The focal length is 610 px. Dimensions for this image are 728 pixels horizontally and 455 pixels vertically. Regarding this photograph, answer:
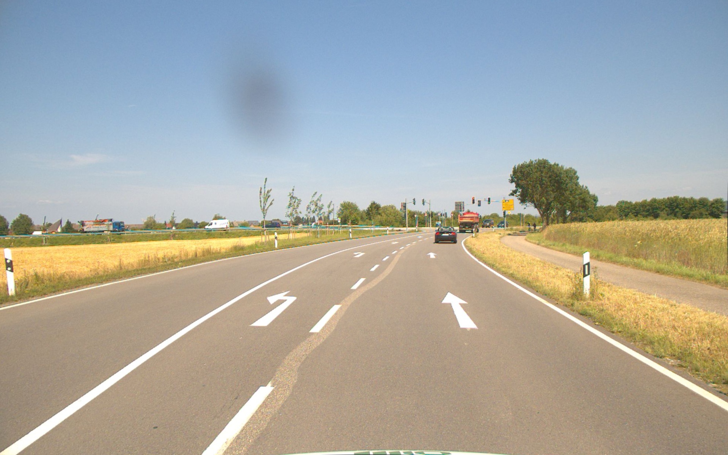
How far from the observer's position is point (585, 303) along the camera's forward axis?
11284mm

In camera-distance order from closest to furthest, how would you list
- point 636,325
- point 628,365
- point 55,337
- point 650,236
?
point 628,365 < point 55,337 < point 636,325 < point 650,236

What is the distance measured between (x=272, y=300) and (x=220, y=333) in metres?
3.77

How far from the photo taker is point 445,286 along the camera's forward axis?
14.8 metres

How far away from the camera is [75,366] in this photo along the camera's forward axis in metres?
6.45

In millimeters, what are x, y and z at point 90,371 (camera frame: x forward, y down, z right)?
(6196, 1428, -2835)

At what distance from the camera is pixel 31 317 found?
32.7 feet

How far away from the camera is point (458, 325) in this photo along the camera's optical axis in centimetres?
912

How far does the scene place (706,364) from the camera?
260 inches

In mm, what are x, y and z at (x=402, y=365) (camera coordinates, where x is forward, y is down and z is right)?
(6570, 1448, 348)

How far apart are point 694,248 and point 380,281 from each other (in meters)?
12.5

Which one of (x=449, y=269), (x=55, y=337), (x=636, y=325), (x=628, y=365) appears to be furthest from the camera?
(x=449, y=269)

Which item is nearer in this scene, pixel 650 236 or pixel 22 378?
pixel 22 378

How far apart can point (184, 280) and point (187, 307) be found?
5.73 meters

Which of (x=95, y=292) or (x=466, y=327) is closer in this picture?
(x=466, y=327)

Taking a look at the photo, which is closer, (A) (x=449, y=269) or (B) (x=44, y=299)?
(B) (x=44, y=299)

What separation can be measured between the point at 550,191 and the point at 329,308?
2850 inches

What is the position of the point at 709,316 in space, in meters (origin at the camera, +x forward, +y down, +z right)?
(9.68, 1.40, 5.37)

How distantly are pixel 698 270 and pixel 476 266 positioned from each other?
6983mm

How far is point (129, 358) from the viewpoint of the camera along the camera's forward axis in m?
6.84

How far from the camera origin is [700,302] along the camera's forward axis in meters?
12.2

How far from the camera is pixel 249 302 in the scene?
11.7 metres

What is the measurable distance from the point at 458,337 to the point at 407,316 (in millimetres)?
1844
